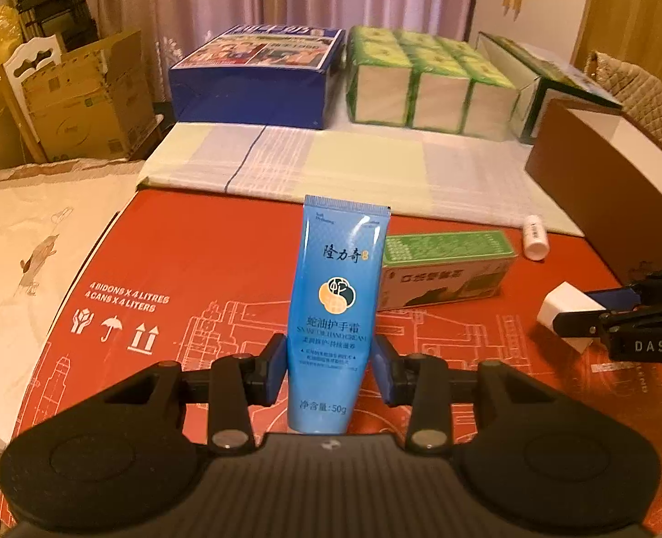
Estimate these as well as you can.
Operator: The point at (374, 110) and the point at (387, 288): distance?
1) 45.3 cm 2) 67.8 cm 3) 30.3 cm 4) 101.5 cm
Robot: 3) 30.3 cm
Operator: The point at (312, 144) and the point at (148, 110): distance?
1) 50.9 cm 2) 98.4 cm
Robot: 2) 98.4 cm
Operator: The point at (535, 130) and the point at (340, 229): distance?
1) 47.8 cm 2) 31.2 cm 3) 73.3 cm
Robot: 1) 47.8 cm
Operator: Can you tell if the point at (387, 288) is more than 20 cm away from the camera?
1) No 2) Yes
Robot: 2) Yes
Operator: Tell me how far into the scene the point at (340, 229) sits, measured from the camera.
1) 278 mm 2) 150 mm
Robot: 2) 150 mm
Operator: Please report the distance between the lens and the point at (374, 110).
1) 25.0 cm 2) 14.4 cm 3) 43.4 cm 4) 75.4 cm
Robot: 3) 43.4 cm
